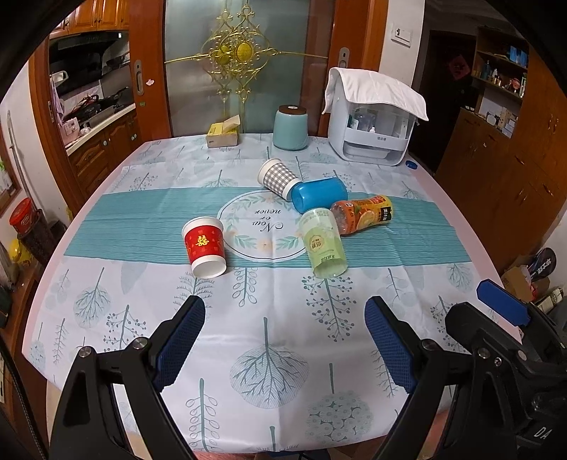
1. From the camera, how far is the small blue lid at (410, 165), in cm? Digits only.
68.3
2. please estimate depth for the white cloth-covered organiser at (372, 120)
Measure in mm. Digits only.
553
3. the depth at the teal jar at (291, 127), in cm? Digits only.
59.7
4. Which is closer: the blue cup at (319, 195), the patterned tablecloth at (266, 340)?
patterned tablecloth
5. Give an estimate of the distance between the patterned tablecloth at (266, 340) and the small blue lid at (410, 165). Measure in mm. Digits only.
774
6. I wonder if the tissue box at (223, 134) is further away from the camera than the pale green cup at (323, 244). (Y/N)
Y
